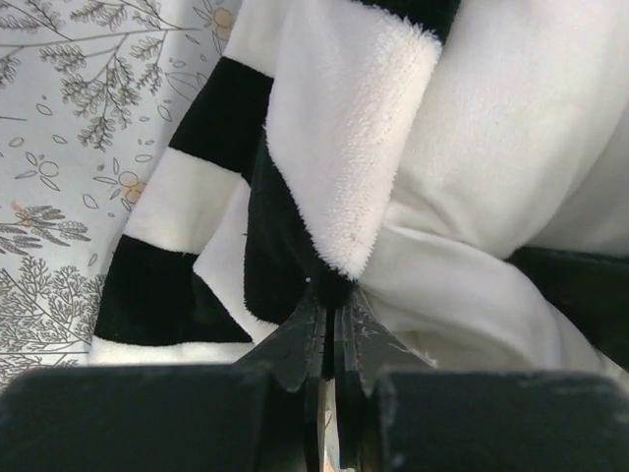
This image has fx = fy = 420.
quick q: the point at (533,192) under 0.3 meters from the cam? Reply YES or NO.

YES

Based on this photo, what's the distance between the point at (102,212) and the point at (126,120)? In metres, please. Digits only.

0.052

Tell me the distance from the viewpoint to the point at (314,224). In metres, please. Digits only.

0.122

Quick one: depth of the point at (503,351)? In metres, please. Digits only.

0.128

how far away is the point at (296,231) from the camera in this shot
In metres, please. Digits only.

0.130

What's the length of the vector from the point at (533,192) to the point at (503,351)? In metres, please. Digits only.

0.050

